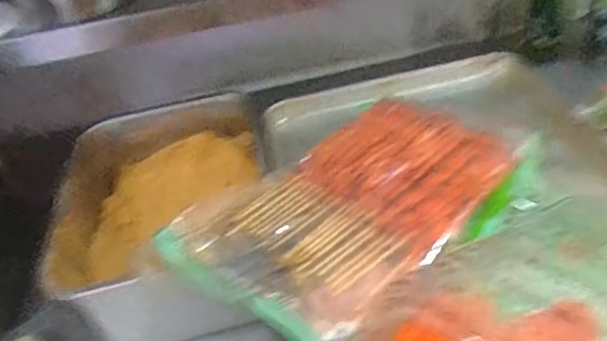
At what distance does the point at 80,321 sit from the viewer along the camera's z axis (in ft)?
2.390

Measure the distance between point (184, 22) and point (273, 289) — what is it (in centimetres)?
63.8

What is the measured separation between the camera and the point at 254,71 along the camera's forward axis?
122.6 centimetres

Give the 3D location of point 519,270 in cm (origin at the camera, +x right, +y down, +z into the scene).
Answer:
(17.1, 8.0, 44.7)

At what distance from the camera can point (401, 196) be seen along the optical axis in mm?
633

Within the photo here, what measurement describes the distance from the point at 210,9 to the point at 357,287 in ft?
2.185

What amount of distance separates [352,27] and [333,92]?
40.1 centimetres

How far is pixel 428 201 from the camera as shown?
2.040 ft

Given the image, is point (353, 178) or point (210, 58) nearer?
point (353, 178)

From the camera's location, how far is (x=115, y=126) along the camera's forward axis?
2.886 feet

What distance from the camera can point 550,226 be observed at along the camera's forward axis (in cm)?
47.8

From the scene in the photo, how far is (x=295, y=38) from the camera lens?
1214 millimetres

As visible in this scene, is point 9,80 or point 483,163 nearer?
point 483,163

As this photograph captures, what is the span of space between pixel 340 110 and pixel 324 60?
40.2 centimetres

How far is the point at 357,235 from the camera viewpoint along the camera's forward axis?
0.627 metres

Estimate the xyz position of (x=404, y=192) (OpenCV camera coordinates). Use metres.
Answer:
(0.112, 0.024, 0.634)

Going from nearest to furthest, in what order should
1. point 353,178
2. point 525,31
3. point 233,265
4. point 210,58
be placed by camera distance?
point 233,265 < point 353,178 < point 210,58 < point 525,31

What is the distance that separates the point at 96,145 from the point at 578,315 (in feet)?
2.262

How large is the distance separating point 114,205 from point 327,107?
0.342 m

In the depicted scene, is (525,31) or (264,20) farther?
(525,31)

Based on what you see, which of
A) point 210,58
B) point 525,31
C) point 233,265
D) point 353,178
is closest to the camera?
point 233,265

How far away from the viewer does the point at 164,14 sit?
0.999 m

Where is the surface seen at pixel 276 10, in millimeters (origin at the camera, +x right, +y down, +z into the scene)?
(-52, -318, 1152)
